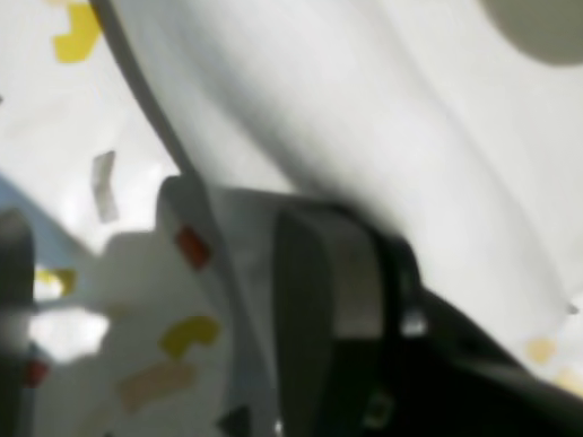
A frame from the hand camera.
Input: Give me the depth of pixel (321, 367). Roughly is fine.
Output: Along the camera's viewing axis, pixel (321, 367) is 8 centimeters out.
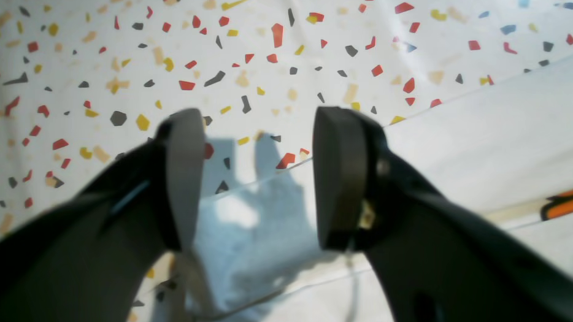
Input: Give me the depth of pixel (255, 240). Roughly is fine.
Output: Along the camera's viewing axis, pixel (255, 240) is 25 centimeters out.
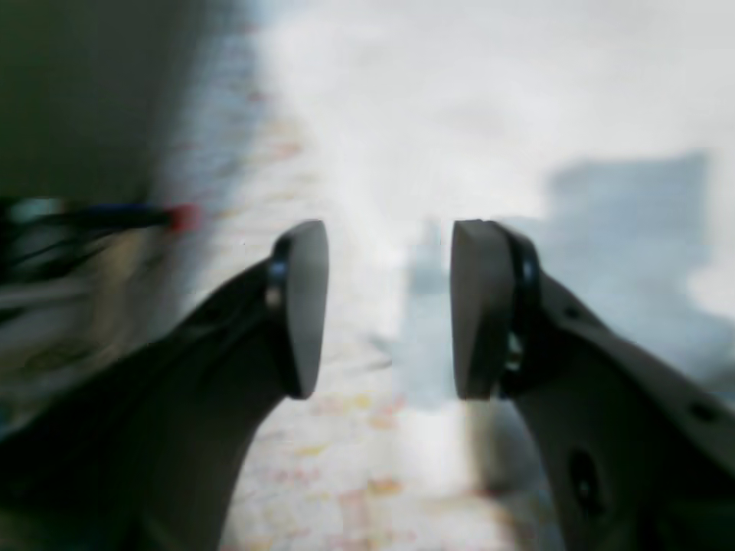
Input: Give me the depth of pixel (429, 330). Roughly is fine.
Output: Along the camera's viewing axis, pixel (429, 330) is 19 centimeters out.
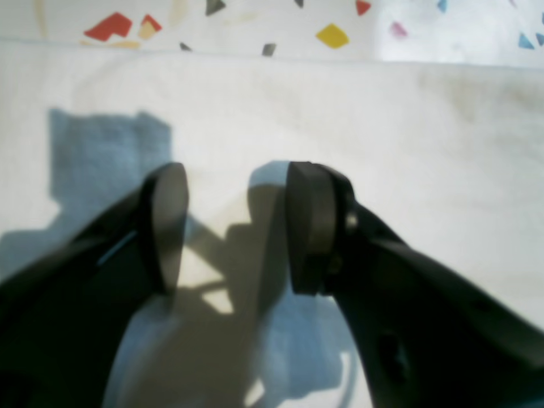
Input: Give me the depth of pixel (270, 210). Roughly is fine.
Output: Along the camera's viewing axis, pixel (270, 210) is 13 centimeters out.
